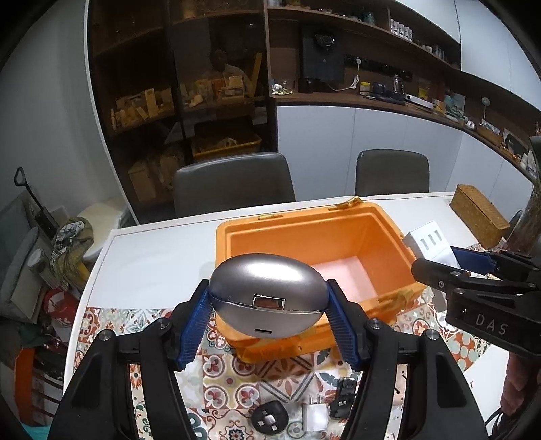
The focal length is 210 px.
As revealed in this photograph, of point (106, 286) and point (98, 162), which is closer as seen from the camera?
point (106, 286)

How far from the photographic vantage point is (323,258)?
41.2 cm

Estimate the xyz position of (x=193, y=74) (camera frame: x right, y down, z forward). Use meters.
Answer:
(-0.415, -0.870, 0.871)

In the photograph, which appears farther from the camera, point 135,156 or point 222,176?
point 135,156

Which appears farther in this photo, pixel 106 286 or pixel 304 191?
pixel 304 191

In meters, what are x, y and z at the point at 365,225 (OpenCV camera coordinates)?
(0.185, -0.010, 0.366)

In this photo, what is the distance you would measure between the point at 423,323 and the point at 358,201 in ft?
0.94

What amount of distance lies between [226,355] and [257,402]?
3.87 inches

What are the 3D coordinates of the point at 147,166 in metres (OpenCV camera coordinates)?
(-0.667, -0.353, 0.979)

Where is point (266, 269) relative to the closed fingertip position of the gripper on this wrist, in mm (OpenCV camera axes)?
(0, -16, -34)

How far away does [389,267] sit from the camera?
312 millimetres

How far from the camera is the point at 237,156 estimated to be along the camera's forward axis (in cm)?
61.2

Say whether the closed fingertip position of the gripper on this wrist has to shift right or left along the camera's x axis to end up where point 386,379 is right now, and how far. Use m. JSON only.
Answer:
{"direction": "right", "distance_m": 0.036}

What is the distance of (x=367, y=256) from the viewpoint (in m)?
0.38

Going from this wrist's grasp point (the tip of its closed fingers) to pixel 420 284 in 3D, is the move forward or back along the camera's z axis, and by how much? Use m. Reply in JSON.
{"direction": "forward", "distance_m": 0.086}

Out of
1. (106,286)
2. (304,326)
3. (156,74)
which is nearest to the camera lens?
(304,326)

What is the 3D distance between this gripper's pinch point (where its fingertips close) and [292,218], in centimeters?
21.5

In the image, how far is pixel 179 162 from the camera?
1.01 m

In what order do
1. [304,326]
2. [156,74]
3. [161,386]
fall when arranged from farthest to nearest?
[156,74] > [304,326] > [161,386]

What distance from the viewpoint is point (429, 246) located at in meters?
0.13

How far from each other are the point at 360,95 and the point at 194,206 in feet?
4.06

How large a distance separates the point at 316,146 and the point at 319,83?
50.2cm

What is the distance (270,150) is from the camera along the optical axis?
95.8 cm

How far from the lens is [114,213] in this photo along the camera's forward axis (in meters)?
1.08

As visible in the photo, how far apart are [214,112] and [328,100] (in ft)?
2.52

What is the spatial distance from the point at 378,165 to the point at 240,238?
53.7cm

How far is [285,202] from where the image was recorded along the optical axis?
2.199ft
